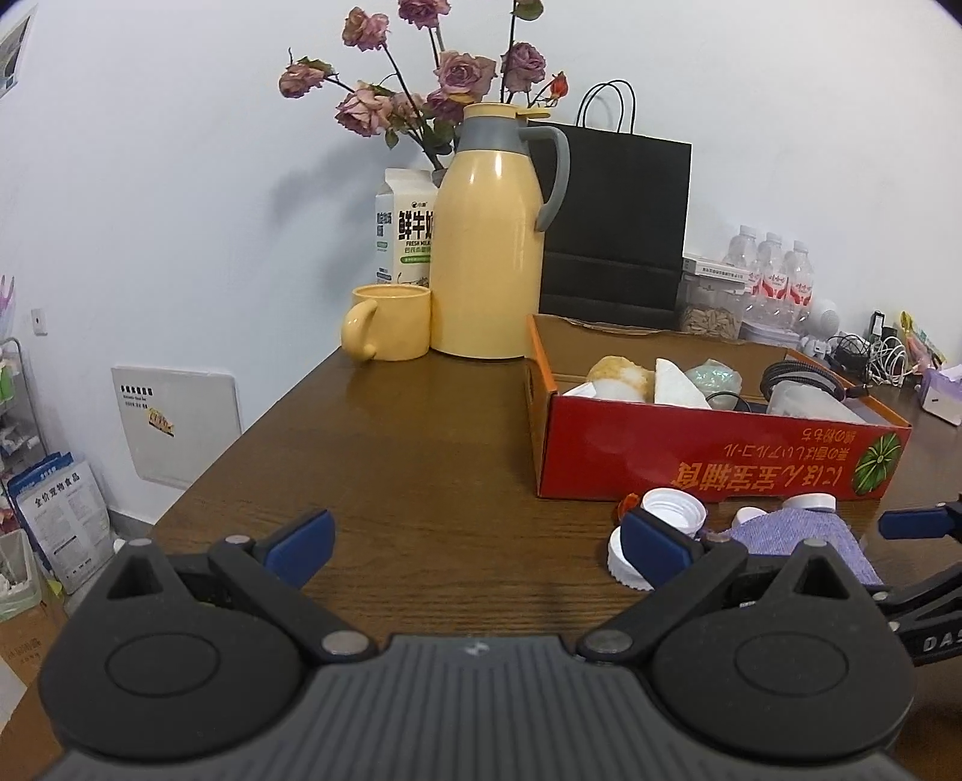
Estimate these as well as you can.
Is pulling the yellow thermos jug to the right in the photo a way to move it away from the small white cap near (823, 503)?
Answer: no
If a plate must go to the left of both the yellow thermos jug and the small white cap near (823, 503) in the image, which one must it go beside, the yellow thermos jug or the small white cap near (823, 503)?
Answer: the yellow thermos jug
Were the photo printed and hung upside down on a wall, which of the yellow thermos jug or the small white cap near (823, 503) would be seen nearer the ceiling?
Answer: the small white cap
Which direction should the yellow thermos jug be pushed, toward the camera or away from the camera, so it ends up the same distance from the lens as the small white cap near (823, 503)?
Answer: toward the camera
